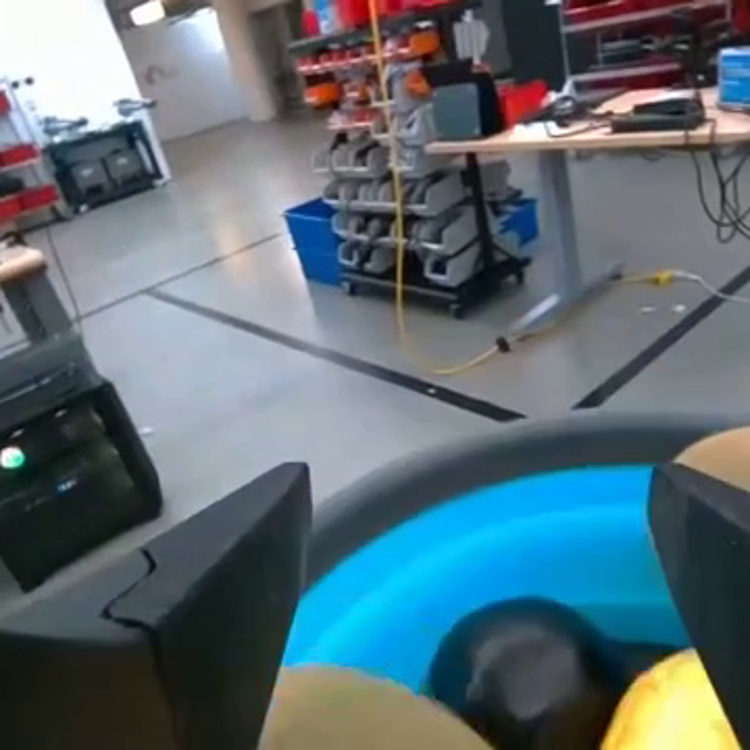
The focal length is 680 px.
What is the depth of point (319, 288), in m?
3.700
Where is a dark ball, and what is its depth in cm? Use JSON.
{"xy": [513, 657], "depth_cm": 17.4}
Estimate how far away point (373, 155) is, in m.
2.931
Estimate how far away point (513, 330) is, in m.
2.697
